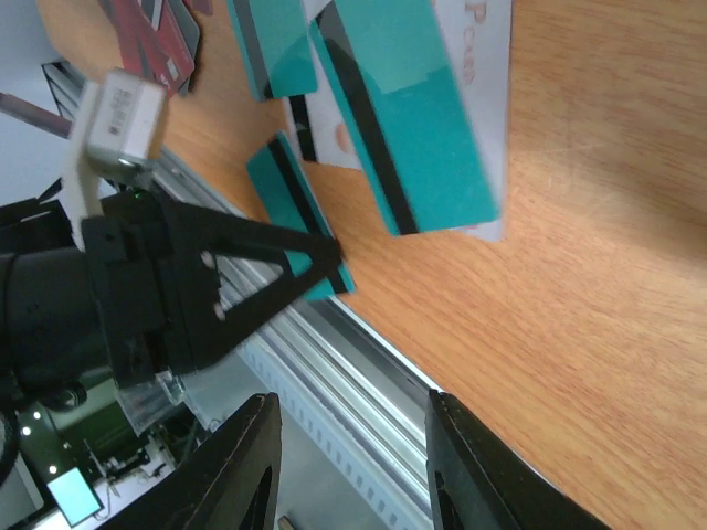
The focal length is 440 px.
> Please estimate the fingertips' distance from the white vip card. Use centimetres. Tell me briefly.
The gap between the jaw tips and the white vip card is about 10.3 cm.
